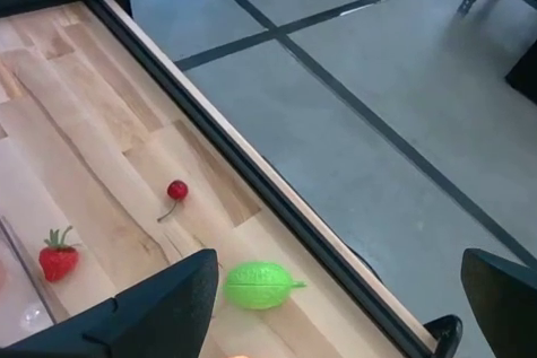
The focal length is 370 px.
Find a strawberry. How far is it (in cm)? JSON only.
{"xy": [58, 254], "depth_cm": 34.6}
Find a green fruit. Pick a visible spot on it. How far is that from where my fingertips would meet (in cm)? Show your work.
Where the fingertips would meet: pixel (351, 265), depth ≈ 10.9 cm
Green fruit: pixel (258, 287), depth ≈ 36.1 cm
Forward = object depth − fingertip depth = 36.1 − 10.9 = 25.2 cm
Right of the fingertips ≈ -6.7 cm
Down from the fingertips ≈ 6.5 cm
Distance = √(forward² + right² + down²) = √(25.2² + (-6.7)² + 6.5²) = 26.9 cm
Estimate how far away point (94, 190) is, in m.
0.414
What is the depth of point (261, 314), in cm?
38.8
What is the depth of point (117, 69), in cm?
51.2
